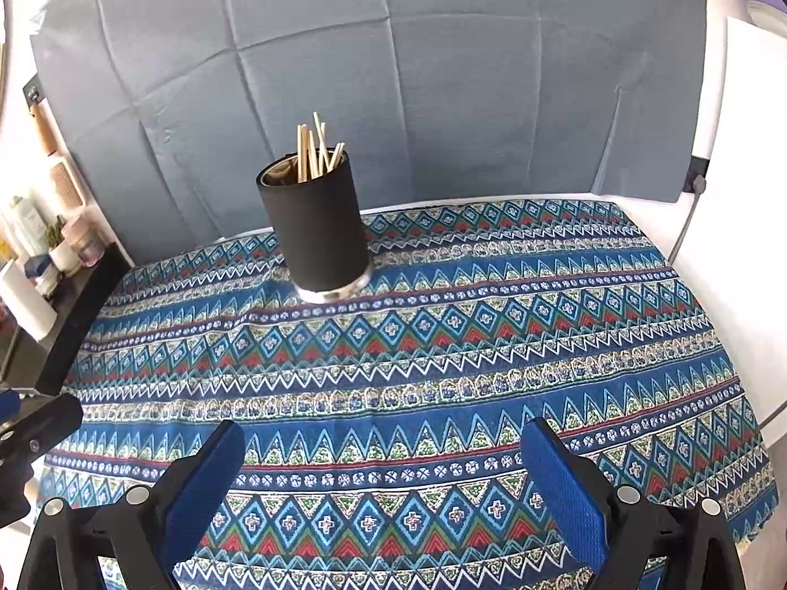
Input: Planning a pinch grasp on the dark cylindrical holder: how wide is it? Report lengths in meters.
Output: 0.101
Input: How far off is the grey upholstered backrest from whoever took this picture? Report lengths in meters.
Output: 0.376
